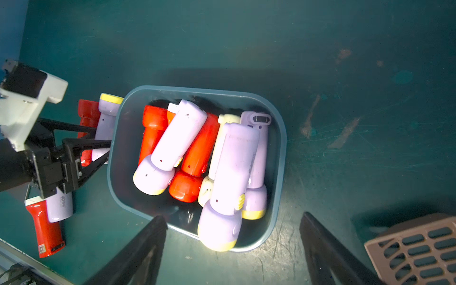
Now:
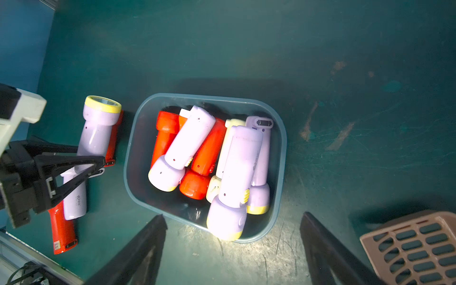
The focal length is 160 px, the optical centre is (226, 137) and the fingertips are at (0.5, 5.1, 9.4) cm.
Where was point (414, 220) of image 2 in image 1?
[424, 225]
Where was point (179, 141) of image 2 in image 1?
[166, 140]
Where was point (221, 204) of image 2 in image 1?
[213, 212]
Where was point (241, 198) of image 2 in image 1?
[235, 204]
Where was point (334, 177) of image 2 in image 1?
[336, 177]
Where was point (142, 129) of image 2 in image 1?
[126, 125]
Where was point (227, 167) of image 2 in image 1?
[219, 169]
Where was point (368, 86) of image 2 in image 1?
[376, 77]
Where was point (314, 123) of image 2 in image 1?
[316, 119]
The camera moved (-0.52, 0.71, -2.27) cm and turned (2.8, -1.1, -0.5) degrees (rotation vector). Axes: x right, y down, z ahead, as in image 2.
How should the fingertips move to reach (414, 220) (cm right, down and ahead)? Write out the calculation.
In image 1: (424, 225)
Lens distortion: small
Corrected for the turn = (424, 225) rotated by (-2.8, 1.1, 0.5) degrees = (437, 240)
Parallax in x = 437 - 414 = 23 px
Pixels from centre = 437 - 226 = 211 px
Depth = (focal length * move right - pixels from centre * move ahead) / parallax = (160 * (-0.52) - 211 * (-2.27)) / 23 = (-83.2 - (-478.97)) / 23 = 395.77 / 23 = 17.2 cm
Right of the camera: about 20.2 cm
Down from the camera: about 8.4 cm
From the fingertips = (right, down, depth) - fingertips = (20.2, 8.4, 17.2) - (0.5, 5.1, 9.4) = (19.7, 3.3, 7.8) cm
Between the fingers? no
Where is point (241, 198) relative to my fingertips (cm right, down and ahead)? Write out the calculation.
In image 1: (235, 204)
Lens distortion: small
Corrected for the turn = (235, 204) rotated by (-2.8, 1.1, 0.5) degrees = (238, 214)
Parallax in y = 214 - 198 = 16 px
Pixels from centre = 214 - 137 = 77 px
Depth = (focal length * move down - pixels from centre * move ahead) / parallax = (160 * 0.71 - 77 * (-2.27)) / 16 = (113.6 - (-174.79)) / 16 = 288.39 / 16 = 18.0 cm
Right of the camera: about 1.7 cm
Down from the camera: about 6.4 cm
From the fingertips = (right, down, depth) - fingertips = (1.7, 6.4, 18.0) - (0.5, 5.1, 9.4) = (1.2, 1.3, 8.6) cm
Between the fingers? no
